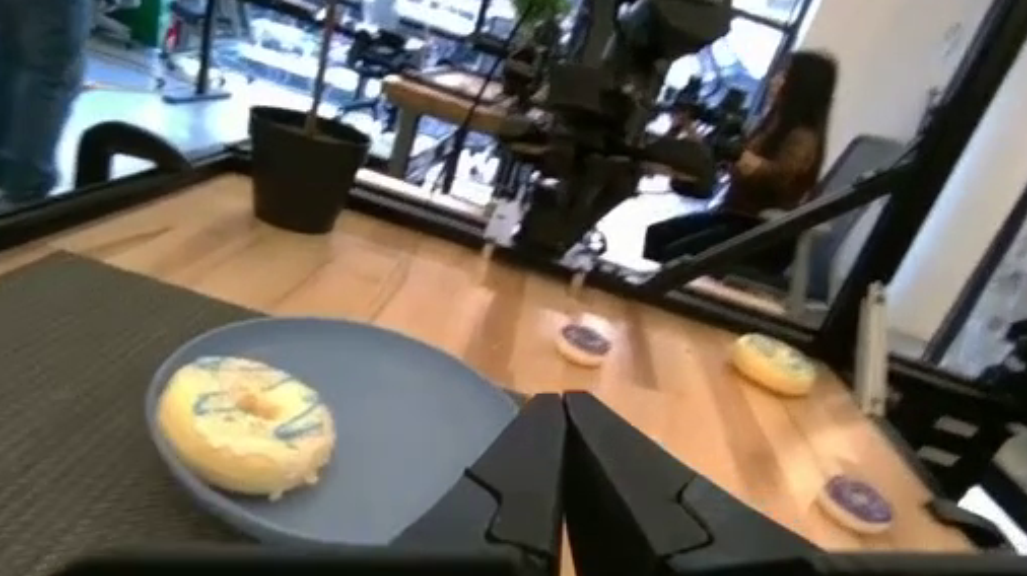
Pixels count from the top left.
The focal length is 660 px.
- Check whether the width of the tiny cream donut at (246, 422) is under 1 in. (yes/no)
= no
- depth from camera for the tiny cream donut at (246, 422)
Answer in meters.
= 0.297
